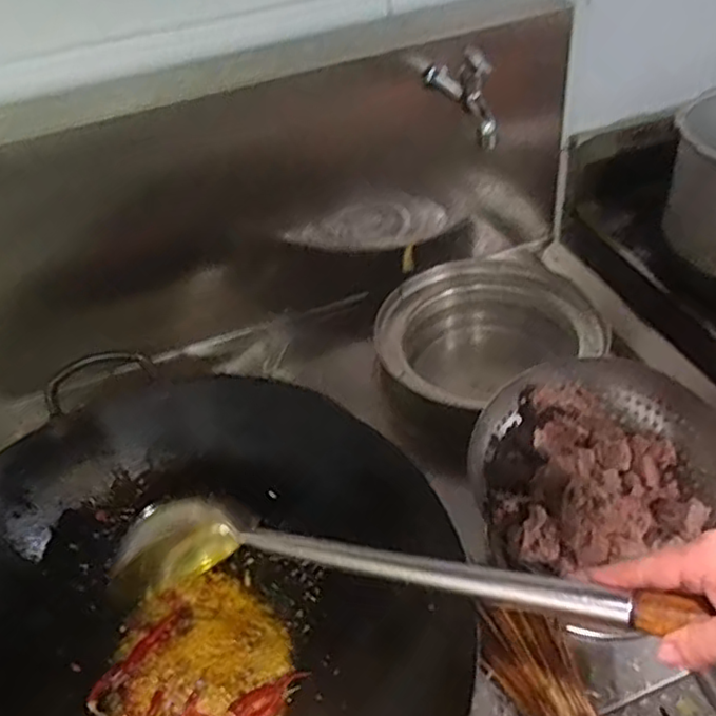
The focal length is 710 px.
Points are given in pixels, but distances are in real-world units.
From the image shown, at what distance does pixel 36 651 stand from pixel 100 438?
18.5 cm

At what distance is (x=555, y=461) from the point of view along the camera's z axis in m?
0.74

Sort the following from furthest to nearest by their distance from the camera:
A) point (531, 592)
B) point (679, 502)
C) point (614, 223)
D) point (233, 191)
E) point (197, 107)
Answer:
point (614, 223)
point (233, 191)
point (197, 107)
point (679, 502)
point (531, 592)

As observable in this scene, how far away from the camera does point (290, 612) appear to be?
0.64 meters

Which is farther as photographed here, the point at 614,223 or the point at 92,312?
the point at 614,223

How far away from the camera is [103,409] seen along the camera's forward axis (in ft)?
2.11

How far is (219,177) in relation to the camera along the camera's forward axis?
97.9 centimetres

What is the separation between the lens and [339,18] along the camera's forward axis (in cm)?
100.1

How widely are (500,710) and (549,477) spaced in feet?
0.77

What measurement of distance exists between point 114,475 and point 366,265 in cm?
58.8

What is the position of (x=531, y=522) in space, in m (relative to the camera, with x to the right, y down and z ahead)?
(0.176, 0.167, 0.708)

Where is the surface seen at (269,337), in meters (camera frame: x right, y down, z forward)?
(-0.138, -0.031, 1.117)

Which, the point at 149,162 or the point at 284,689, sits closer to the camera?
the point at 284,689

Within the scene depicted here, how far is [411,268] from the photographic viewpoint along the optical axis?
3.674 ft

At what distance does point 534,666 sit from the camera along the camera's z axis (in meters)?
0.63

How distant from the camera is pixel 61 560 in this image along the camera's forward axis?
0.63m

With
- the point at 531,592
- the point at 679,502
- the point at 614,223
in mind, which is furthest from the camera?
the point at 614,223

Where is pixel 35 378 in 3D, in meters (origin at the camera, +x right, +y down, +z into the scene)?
(-0.449, 0.028, 1.000)

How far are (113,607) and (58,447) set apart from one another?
152mm

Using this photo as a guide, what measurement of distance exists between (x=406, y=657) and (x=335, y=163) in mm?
690

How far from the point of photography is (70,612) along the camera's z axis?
622mm

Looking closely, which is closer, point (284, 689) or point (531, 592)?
point (531, 592)

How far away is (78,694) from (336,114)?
2.403ft
